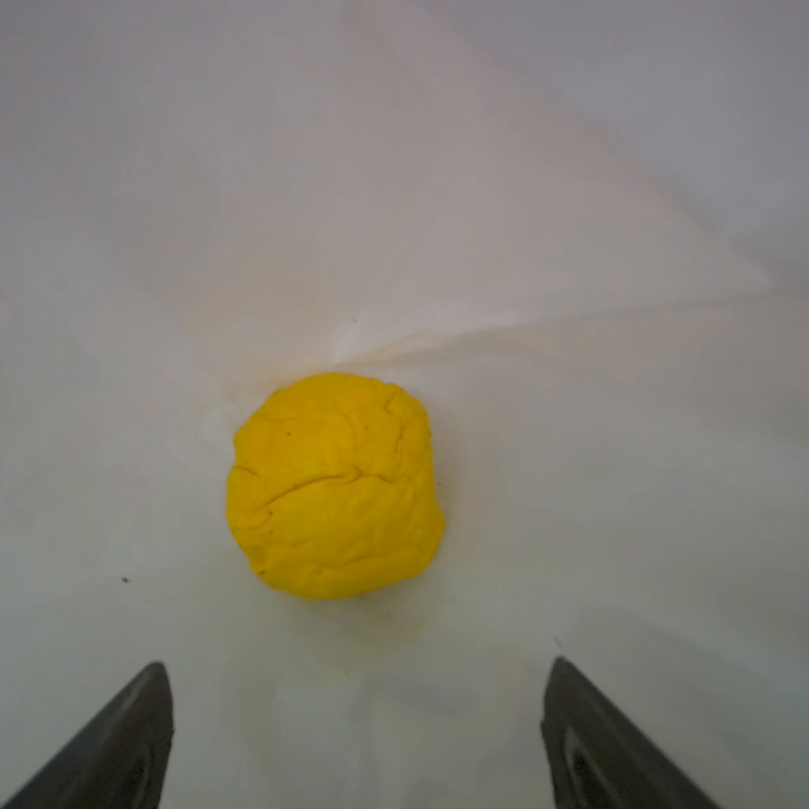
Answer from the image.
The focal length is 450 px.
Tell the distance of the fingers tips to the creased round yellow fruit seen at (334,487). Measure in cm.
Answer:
5.9
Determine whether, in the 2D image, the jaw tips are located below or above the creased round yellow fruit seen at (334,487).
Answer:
below
